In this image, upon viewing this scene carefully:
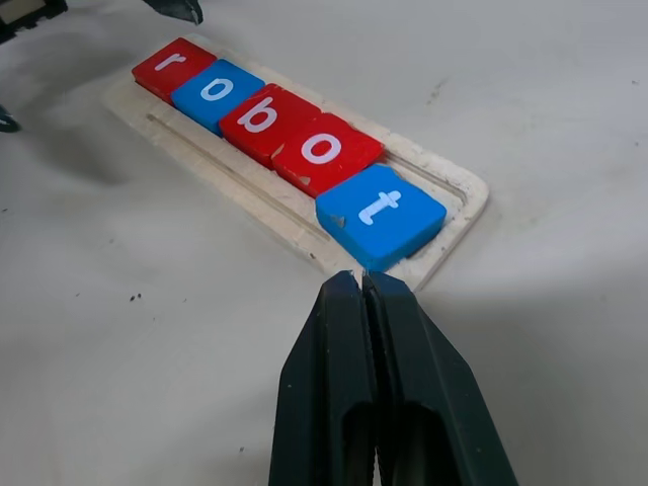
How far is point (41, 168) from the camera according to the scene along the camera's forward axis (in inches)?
6.93

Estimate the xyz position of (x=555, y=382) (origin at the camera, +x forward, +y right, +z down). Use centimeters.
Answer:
(10.7, 6.4, 3.8)

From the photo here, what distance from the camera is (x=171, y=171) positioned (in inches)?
6.53

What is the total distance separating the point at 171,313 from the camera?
132mm

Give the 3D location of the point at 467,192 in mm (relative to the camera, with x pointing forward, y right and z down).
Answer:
(139, 51, -17)

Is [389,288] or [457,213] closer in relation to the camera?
[389,288]

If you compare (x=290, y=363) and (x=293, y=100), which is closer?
(x=290, y=363)

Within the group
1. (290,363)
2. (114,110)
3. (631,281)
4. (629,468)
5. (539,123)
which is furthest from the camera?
(114,110)

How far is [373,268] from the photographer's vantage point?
122 mm

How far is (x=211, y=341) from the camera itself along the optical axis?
0.412 ft

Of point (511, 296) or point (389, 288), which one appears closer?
point (389, 288)

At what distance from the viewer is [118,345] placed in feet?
0.421

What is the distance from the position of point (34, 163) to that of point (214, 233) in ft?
0.331

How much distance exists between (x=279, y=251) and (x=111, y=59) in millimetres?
161

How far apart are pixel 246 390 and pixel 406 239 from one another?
65 mm

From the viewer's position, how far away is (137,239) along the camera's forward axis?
149 millimetres

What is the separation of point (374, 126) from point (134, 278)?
0.107 meters

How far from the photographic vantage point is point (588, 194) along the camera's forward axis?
0.441 feet

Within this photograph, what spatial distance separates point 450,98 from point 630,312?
0.102 meters

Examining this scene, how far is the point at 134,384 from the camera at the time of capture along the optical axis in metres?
0.122

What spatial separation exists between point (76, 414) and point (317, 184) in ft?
0.342

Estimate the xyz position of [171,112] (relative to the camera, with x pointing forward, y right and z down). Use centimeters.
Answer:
(17.6, -6.6, -5.8)

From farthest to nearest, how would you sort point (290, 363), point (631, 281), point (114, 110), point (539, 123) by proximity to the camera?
point (114, 110) > point (539, 123) > point (631, 281) > point (290, 363)
